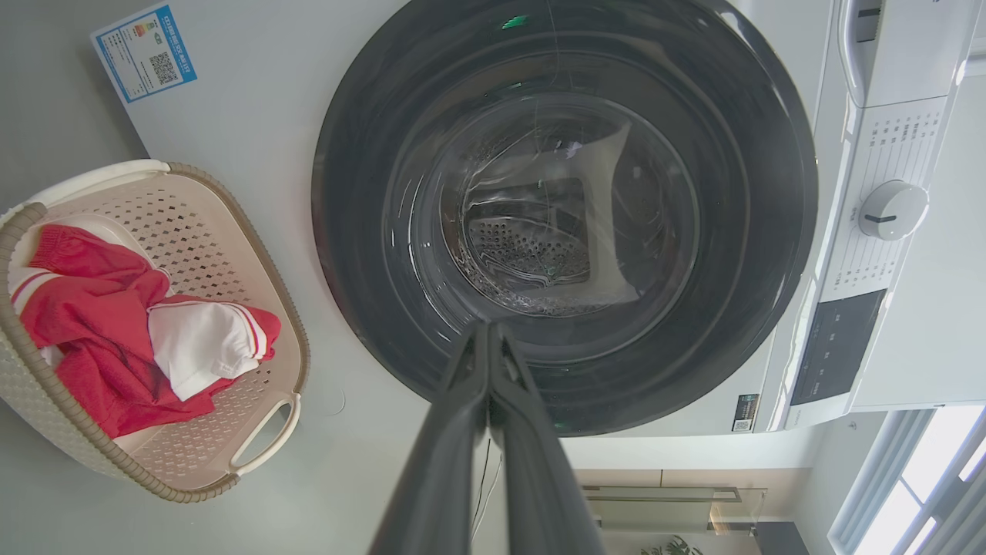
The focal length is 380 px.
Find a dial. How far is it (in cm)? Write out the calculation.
Pixel: (895, 206)
Edges: (884, 239), (903, 182)
Size in the image = sqrt((903 - 884)^2 + (239 - 182)^2) = 60 px
True size ≈ 5.2 cm
Distance from the camera = focal length * true size / size in the image = 380 * 5.2 / 60 = 32.9 cm
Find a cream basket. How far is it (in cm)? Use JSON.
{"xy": [149, 203], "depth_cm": 35.8}
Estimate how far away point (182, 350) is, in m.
0.329
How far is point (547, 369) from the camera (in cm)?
42.5
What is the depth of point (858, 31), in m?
0.273
